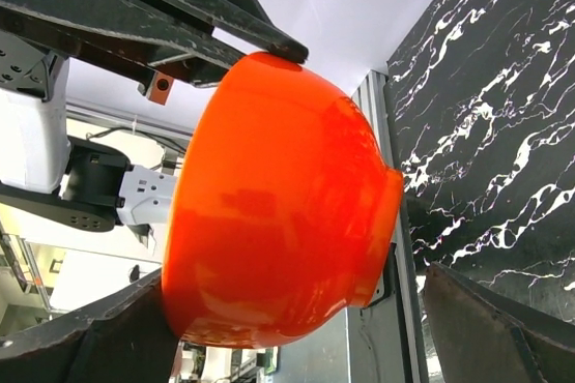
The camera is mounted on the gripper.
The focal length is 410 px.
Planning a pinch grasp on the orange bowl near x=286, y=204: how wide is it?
roughly 6.4 cm
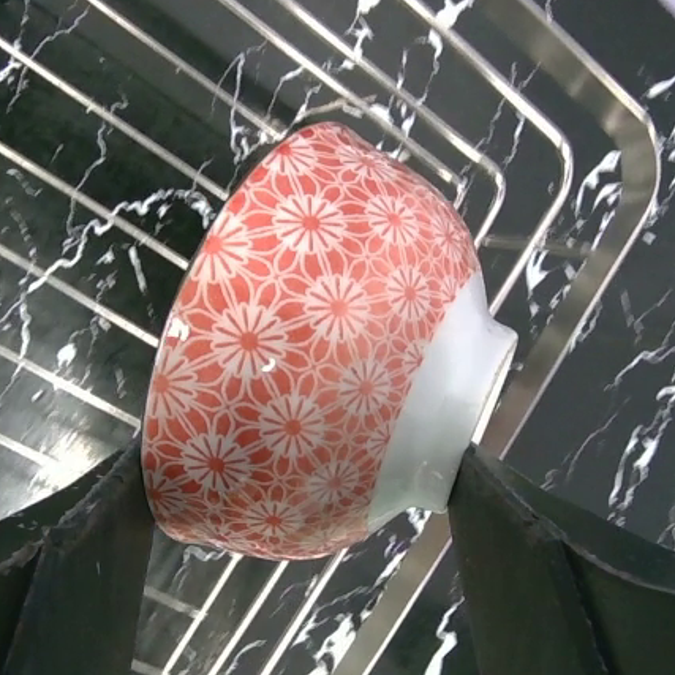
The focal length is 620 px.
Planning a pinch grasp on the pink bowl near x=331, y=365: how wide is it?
roughly 6.6 cm
